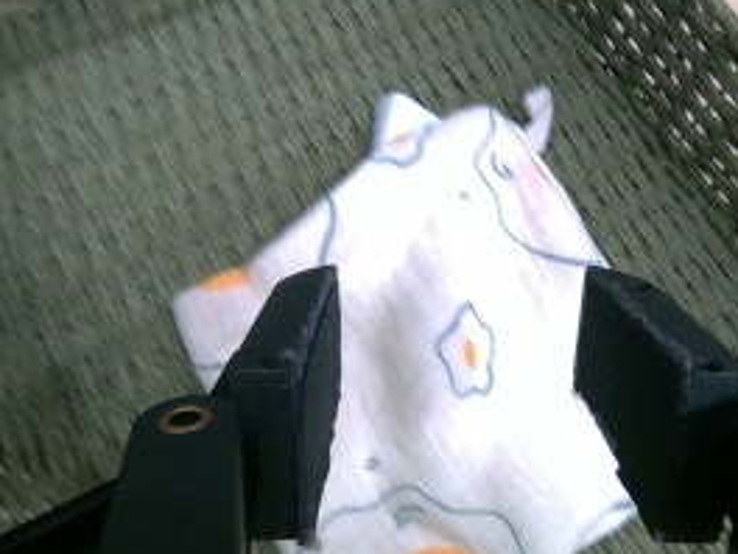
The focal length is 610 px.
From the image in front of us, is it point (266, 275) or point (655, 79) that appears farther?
point (655, 79)

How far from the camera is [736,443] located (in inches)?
2.75

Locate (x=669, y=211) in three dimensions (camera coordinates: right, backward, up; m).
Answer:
(0.123, -0.240, 0.027)

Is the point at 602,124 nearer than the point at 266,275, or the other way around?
the point at 266,275

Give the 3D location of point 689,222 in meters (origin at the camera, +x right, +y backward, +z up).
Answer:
(0.131, -0.239, 0.022)

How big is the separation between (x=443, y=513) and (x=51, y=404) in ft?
0.451

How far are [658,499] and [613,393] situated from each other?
0.056 feet

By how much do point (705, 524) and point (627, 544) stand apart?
0.149 m

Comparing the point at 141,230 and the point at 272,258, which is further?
the point at 141,230

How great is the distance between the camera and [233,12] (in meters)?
0.273

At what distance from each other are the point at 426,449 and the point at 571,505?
0.050 meters

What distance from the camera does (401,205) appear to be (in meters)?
0.218

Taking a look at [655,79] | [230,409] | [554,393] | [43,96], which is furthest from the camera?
[43,96]

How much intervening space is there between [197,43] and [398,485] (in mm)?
201

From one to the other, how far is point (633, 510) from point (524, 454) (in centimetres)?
4.3

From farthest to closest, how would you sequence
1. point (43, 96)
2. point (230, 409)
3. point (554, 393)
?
point (43, 96), point (554, 393), point (230, 409)

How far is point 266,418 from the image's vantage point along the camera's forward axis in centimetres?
7.5

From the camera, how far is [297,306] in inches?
3.60

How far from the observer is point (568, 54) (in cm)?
26.5

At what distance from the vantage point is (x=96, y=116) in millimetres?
255

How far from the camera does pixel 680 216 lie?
23.9 cm

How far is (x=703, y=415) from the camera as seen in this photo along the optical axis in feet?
0.228

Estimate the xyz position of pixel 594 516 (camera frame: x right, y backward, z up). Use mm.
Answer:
(73, -191, -77)
